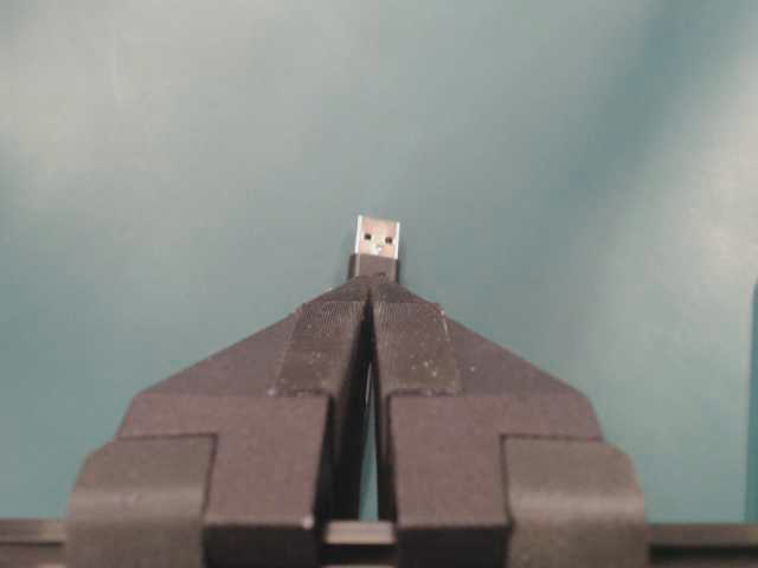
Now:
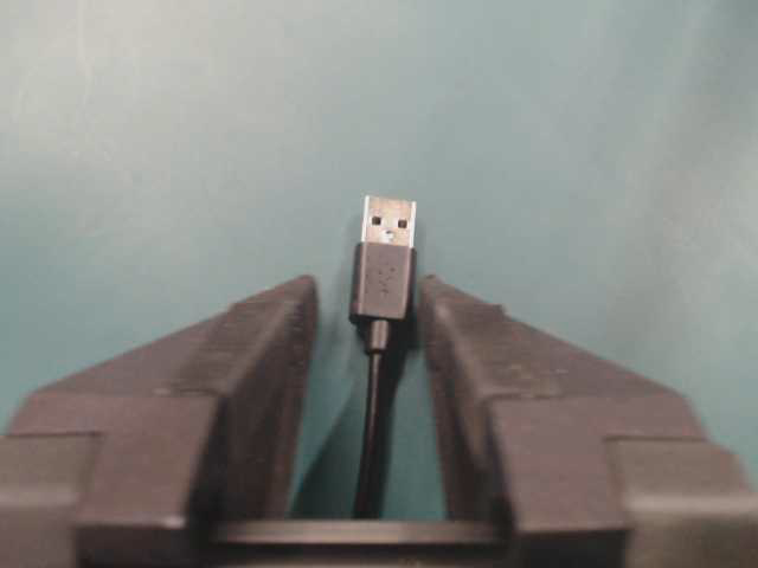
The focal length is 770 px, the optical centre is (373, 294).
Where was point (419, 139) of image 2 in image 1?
[427, 237]
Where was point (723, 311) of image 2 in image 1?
[665, 380]
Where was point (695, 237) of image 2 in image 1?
[644, 320]
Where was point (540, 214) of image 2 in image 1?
[521, 299]
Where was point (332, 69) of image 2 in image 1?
[360, 182]
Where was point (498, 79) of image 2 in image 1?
[489, 193]
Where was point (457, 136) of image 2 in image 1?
[457, 236]
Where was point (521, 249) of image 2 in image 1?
[505, 325]
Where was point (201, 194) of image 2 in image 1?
[257, 276]
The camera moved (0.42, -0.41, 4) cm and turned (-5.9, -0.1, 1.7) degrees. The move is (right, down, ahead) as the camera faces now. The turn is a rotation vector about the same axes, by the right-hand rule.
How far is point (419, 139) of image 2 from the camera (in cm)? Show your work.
Match in image 1: (427, 237)
Lens distortion: small
Without the rotation = (427, 237) rotated by (5.9, 0.1, -1.7) degrees = (426, 155)
Shift in y = 155 − 139 = 16 px
Pixels from centre = 155 − 294 = -139 px
Depth = (focal length × move down − pixels from centre × move ahead) ÷ shift = (770 × (-0.41) − (-139) × 4) ÷ 16 = (-315.7 − (-556)) ÷ 16 = 240.3 ÷ 16 = 15.0 cm
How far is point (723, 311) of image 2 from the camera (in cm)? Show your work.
Match in image 1: (665, 380)
Lens distortion: small
Without the rotation = (665, 380) rotated by (5.9, 0.1, -1.7) degrees = (666, 292)
Shift in x = 666 − 723 = -57 px
Pixels from centre = 666 − 373 = 293 px
Depth = (focal length × move right − pixels from centre × move ahead) ÷ shift = (770 × 0.42 − 293 × 4) ÷ (-57) = (323.4 − 1172) ÷ (-57) = -848.6 ÷ (-57) = 14.9 cm
